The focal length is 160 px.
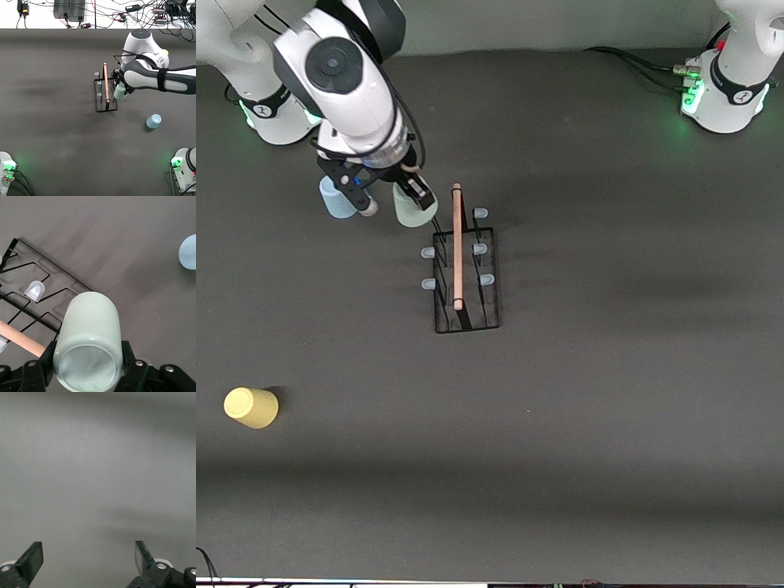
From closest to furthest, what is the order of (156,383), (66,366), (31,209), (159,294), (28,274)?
1. (156,383)
2. (66,366)
3. (31,209)
4. (28,274)
5. (159,294)

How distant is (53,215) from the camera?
1.040 ft

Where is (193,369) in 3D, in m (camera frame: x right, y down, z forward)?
(0.264, 0.208, 0.432)

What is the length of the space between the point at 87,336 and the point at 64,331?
0.028m

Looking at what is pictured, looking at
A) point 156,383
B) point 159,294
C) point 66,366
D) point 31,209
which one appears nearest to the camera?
point 156,383

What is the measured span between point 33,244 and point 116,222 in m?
0.180

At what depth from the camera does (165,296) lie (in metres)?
0.373

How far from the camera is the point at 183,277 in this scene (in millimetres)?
363

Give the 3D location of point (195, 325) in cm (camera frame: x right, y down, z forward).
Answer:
(24.6, 8.0, 39.8)

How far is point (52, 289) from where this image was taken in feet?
1.166

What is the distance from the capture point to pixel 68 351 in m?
0.122

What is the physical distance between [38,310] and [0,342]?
6.13 inches

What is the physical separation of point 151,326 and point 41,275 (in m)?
0.288

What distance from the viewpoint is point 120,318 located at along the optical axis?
1.254 feet

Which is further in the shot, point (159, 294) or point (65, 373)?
point (159, 294)

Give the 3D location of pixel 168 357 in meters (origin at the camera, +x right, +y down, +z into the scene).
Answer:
(0.186, 0.170, 0.418)

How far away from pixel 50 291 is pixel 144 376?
0.298 metres

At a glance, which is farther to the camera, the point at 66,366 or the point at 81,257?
the point at 81,257

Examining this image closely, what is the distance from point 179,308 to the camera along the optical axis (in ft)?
1.255

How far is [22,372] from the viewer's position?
0.344 ft

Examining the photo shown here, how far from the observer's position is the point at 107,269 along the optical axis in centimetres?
35.0

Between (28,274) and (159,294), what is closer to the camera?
(28,274)

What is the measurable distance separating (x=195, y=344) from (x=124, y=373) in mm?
376
